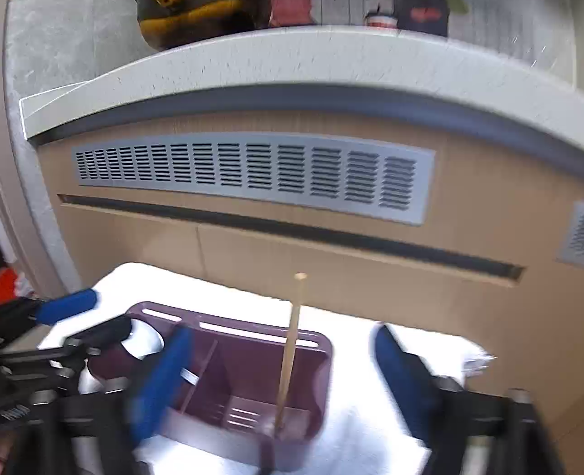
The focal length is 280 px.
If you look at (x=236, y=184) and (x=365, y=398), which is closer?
(x=365, y=398)

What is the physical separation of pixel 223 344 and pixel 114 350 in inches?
3.80

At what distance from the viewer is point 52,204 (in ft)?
1.69

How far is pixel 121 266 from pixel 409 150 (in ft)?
1.59

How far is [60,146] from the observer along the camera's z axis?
0.41m

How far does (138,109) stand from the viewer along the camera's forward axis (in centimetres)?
31.5

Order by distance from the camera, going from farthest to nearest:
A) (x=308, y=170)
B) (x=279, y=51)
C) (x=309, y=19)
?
(x=309, y=19) > (x=308, y=170) > (x=279, y=51)

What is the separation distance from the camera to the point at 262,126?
282 mm

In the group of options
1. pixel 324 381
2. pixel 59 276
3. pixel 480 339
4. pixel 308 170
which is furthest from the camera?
pixel 59 276

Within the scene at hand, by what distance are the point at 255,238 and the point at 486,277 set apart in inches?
11.78

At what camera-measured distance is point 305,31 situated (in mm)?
198

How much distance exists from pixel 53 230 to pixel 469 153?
0.85 metres

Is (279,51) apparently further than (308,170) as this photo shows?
No

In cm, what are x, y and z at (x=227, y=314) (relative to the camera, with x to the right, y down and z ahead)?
(-8.7, 10.3, 36.2)

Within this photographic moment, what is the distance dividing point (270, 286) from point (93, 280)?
54.5 cm

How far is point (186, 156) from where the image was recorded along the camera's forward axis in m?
0.33

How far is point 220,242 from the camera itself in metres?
0.38

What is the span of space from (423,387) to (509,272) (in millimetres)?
295

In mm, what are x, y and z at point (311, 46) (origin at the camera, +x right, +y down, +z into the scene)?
(19, -168, 204)

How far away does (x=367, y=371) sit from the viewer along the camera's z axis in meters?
0.29

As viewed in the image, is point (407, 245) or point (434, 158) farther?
point (407, 245)

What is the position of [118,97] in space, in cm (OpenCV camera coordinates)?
(-22.6, -19.0, 28.5)

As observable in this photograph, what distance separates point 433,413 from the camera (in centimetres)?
7.0
